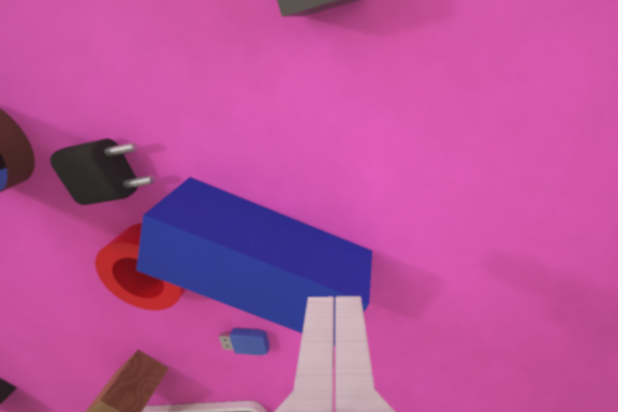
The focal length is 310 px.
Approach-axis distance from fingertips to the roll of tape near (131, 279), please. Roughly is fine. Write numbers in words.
six centimetres
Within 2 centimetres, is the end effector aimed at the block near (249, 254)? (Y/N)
N
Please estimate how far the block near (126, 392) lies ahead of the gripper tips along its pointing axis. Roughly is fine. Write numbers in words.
three centimetres
